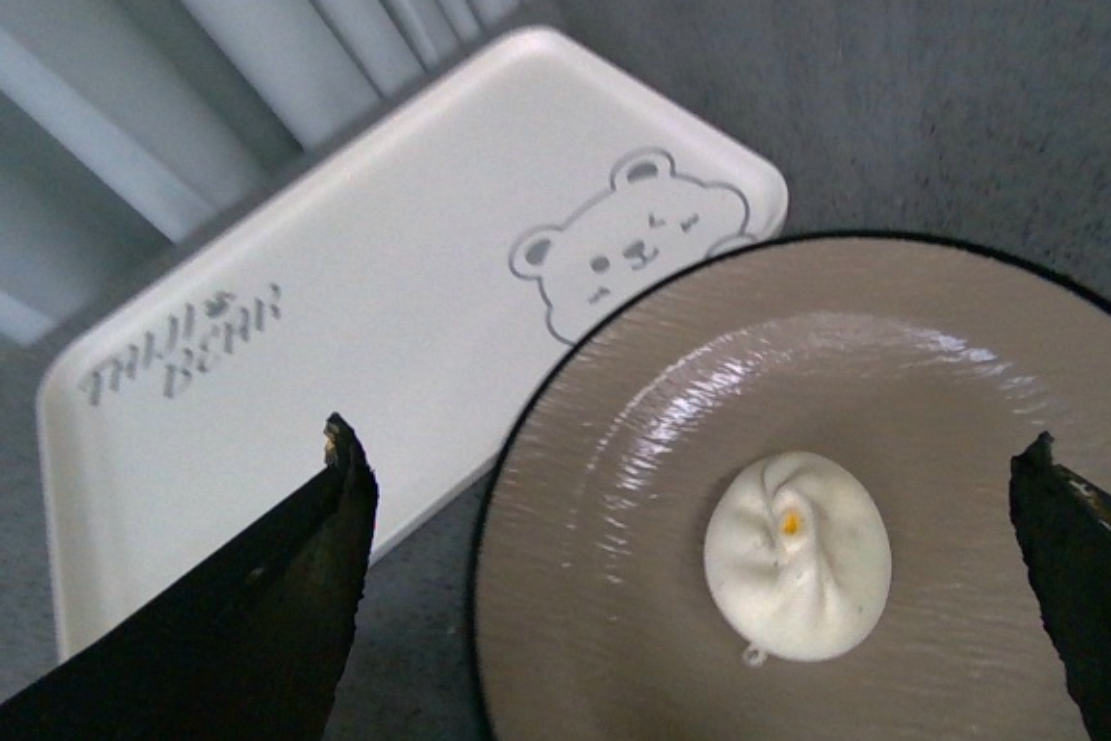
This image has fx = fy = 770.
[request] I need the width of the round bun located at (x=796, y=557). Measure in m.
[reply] 0.053 meters
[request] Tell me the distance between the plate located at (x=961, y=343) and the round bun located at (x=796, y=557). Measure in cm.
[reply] 9.4 centimeters
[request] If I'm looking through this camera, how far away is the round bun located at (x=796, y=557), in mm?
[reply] 206 millimeters
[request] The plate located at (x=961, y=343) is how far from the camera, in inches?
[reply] 9.8 inches
